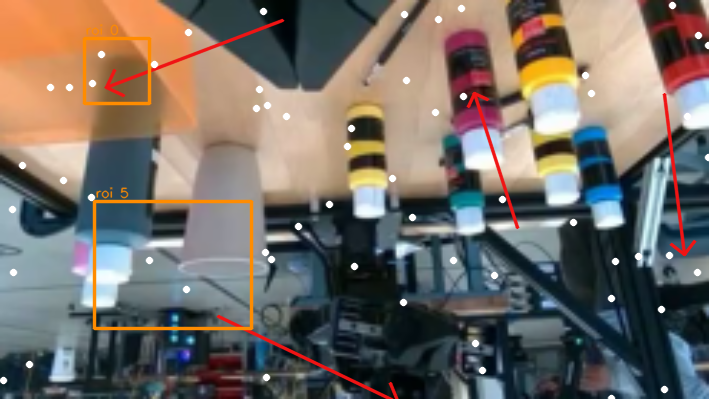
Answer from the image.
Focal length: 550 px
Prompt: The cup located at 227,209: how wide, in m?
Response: roughly 0.071 meters

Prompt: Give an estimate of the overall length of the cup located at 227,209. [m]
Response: roughly 0.139 meters

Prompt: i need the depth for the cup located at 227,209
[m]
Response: roughly 0.523 meters

